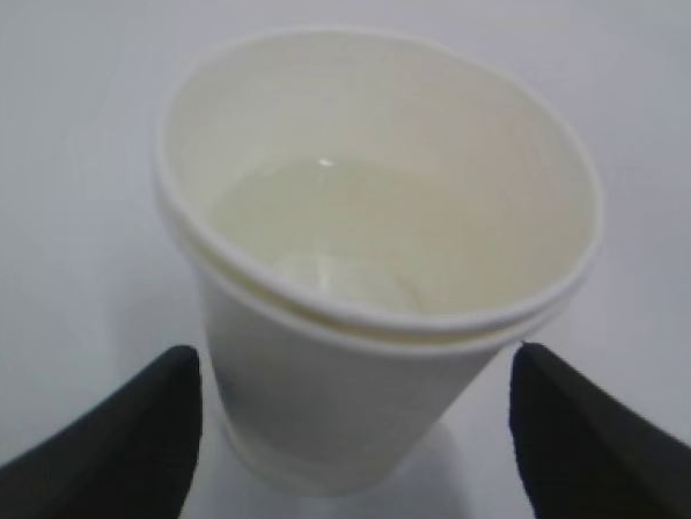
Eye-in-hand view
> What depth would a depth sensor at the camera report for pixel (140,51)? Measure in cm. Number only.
23.8
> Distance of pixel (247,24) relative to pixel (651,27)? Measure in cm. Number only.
24.1
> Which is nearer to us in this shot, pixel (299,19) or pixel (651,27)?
pixel (299,19)
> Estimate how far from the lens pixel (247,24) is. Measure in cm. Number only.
26.8
